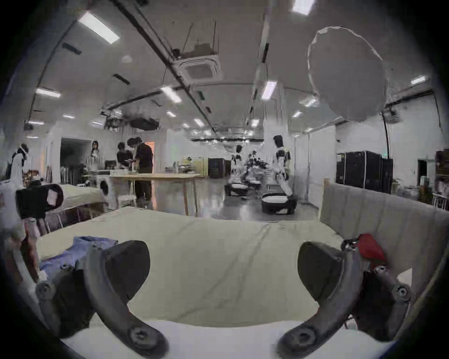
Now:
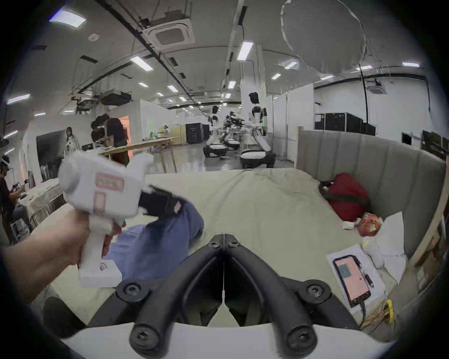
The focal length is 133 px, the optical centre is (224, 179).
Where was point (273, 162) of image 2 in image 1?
[294, 206]
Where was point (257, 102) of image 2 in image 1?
[281, 145]
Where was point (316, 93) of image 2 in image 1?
[337, 131]
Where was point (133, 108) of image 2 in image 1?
[159, 136]
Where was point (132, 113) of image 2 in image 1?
[158, 140]
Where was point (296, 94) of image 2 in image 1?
[318, 135]
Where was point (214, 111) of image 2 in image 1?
[238, 150]
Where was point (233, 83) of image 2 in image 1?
[257, 121]
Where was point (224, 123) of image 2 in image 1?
[246, 162]
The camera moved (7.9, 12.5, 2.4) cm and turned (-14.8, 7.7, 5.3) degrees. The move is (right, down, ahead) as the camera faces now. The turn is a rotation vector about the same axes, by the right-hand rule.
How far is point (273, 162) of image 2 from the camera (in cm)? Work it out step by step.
In image 1: (294, 206)
Lens distortion: too large to triangulate
Depth by eye ≈ 250.1 cm
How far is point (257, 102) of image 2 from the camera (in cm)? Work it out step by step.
In image 1: (281, 145)
Lens distortion: too large to triangulate
Depth by eye ≈ 226.2 cm
